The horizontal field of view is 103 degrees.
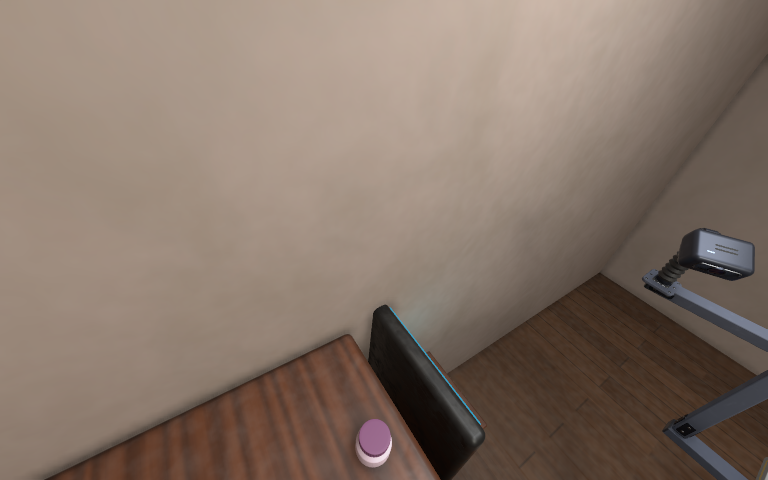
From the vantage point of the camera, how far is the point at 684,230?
6.982 feet

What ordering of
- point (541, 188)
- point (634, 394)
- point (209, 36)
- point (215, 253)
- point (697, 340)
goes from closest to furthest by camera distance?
point (209, 36), point (215, 253), point (541, 188), point (634, 394), point (697, 340)

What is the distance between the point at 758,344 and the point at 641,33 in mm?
828

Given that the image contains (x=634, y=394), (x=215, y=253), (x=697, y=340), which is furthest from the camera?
(x=697, y=340)

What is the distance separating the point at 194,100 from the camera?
1.273 ft

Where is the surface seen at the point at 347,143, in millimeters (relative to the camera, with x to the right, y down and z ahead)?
(-65, -173, 546)

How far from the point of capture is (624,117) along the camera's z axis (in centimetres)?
111.7

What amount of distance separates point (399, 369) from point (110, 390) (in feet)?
2.153

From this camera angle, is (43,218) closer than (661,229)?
Yes

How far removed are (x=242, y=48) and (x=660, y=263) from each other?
2999 mm

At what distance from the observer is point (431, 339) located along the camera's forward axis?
136.4 cm

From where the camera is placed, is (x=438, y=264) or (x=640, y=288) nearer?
(x=438, y=264)

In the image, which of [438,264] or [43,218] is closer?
[43,218]

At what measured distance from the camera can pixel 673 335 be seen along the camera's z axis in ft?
7.307

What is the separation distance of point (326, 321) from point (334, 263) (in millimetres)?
211

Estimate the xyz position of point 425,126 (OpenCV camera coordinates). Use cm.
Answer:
(8.5, -23.2, 62.3)

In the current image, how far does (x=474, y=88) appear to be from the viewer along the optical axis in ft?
2.085

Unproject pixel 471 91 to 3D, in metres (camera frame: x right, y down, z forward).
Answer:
(0.183, -0.310, 0.636)

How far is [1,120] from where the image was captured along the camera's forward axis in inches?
12.22

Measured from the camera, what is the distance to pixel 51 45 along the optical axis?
30.0 centimetres

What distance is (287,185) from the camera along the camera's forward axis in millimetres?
530

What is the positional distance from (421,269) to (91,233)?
752 mm

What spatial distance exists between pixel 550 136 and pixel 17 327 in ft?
3.950
